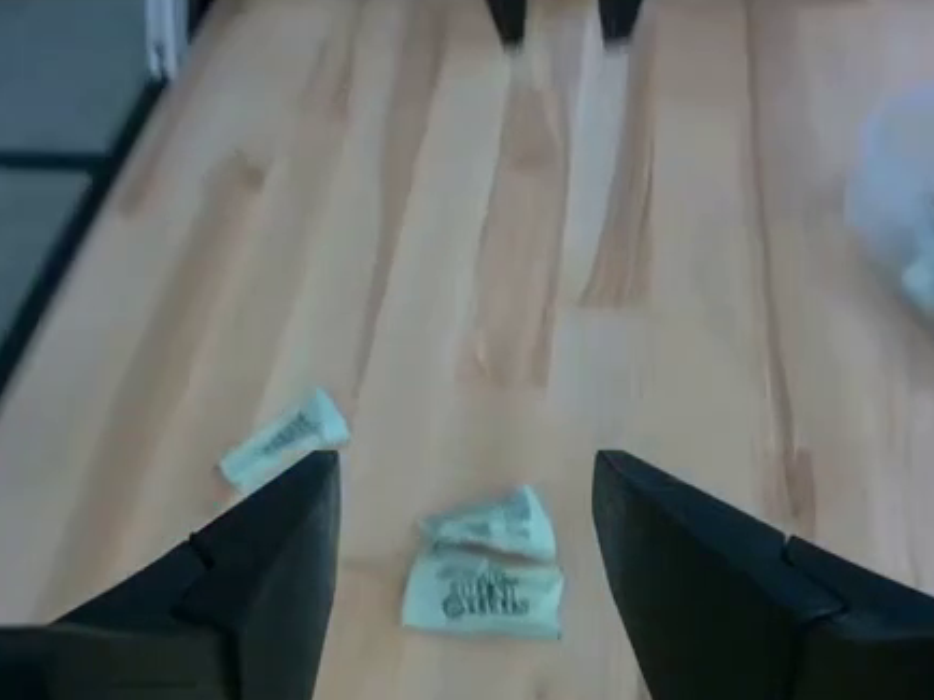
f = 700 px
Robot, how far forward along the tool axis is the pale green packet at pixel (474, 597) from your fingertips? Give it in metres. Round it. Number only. 0.13
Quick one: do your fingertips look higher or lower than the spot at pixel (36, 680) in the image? higher
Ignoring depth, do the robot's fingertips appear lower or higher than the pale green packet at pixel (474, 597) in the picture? higher
